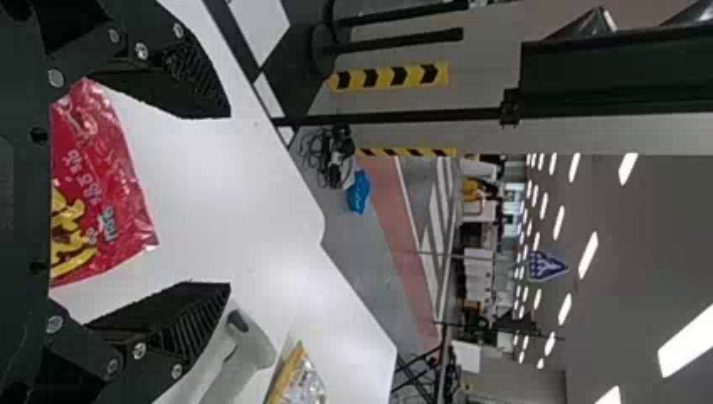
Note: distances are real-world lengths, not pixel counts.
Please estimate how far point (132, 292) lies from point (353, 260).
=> 270.6 cm
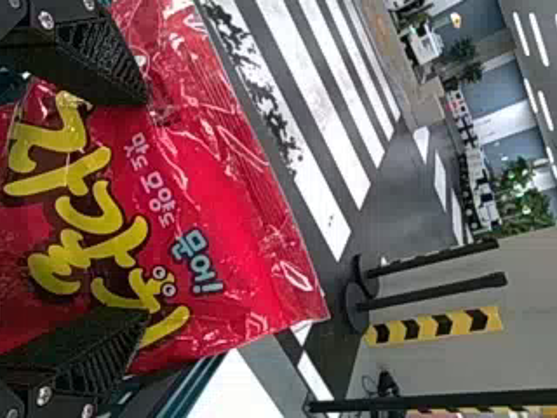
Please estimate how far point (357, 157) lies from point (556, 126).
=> 918.8 cm
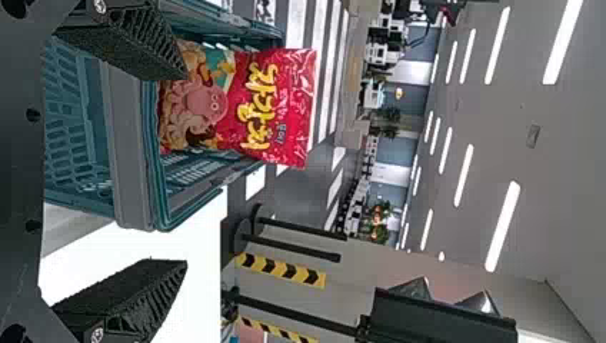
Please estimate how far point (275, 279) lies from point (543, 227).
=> 260.9 cm
